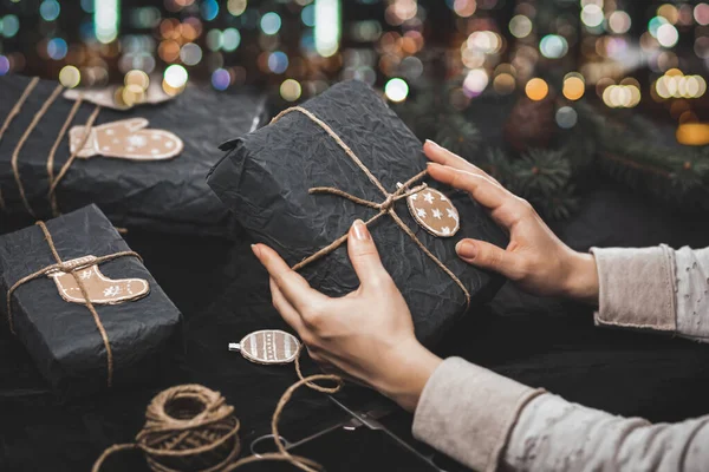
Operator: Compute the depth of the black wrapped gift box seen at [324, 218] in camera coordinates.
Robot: Approximately 32.4 in.
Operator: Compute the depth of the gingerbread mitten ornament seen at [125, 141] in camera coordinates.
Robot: Approximately 40.9 in.
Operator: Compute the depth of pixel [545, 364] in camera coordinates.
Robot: Approximately 34.4 in.
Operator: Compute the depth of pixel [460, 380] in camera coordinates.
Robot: Approximately 29.4 in.
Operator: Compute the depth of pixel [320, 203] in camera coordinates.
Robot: Approximately 32.6 in.
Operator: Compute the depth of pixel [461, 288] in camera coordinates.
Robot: Approximately 33.7 in.
